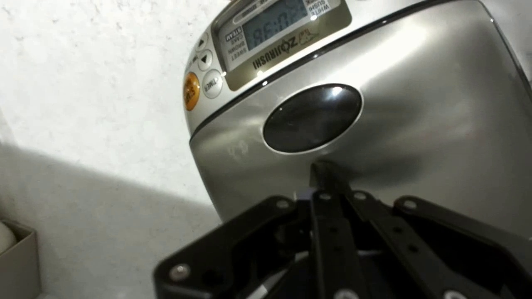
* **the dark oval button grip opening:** 33 mm
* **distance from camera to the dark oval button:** 175 mm
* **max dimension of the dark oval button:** 61 mm
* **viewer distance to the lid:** 161 mm
